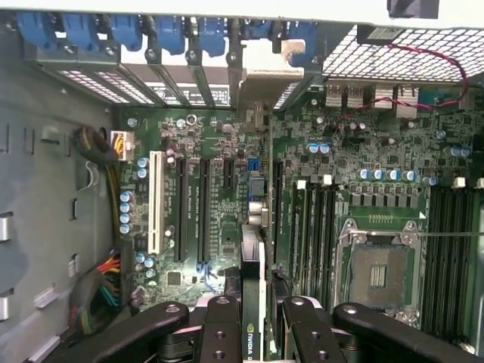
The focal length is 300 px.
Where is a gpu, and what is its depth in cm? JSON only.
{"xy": [255, 265], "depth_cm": 13.1}
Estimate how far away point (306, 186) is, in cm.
24.8
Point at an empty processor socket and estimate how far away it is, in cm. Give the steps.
Position in the image: (378, 274)
Edge pixels: (351, 275), (407, 278)
Size in pixels = sqrt((407 - 351)^2 + (278 - 275)^2) = 56 px
Actual size ≈ 5.1 cm
Distance = focal length * actual size / size in pixels = 300 * 5.1 / 56 = 27.3 cm
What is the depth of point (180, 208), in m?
0.26
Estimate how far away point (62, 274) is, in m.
0.19
